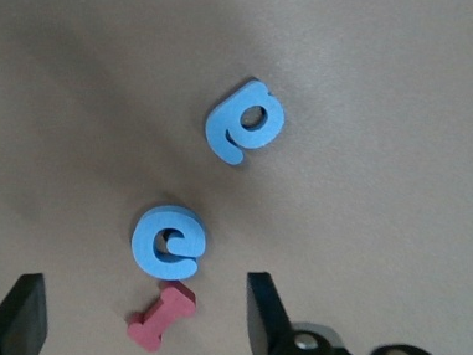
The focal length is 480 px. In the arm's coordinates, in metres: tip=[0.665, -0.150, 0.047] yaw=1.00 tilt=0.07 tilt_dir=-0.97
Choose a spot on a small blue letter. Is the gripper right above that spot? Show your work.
Small blue letter: at (176, 263)
Going straight down, the gripper lands at: (154, 238)
Offset right in the image ≈ 0.009 m
Offset up in the image ≈ -0.012 m
Image right, in the arm's axes = (cos(yaw), sin(yaw)) = (cos(1.00), sin(1.00)) = (0.540, 0.841)
Image up, in the arm's axes = (-sin(yaw), cos(yaw)) = (-0.841, 0.540)
Move = offset right × image right + offset up × image up = 0.009 × (0.540, 0.841) + (-0.012) × (-0.841, 0.540) = (0.015, 0.001) m
New position = tip + move = (0.665, -0.150) + (0.015, 0.001) = (0.680, -0.149) m
Distance to move = √(0.015² + 0.001²) = 0.015 m
Lined up (within 0.02 m)? 0.015 < 0.02, so yes
